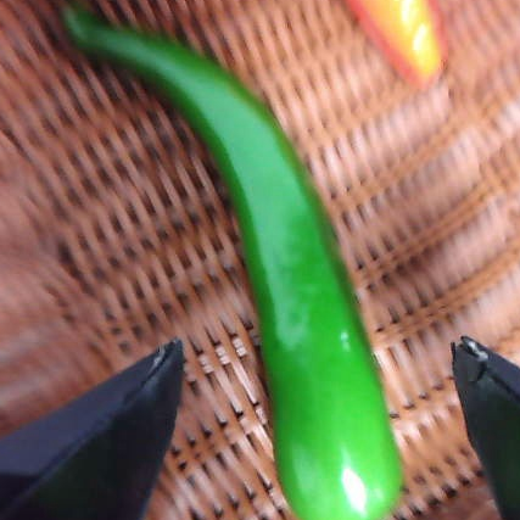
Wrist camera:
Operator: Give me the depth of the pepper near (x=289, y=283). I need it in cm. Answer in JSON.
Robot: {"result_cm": 13.7}
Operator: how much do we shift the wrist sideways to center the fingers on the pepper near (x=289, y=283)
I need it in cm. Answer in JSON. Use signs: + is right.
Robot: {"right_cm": -0.8}
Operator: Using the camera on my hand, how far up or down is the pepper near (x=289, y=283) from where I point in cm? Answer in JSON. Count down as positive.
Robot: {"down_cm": -1.5}
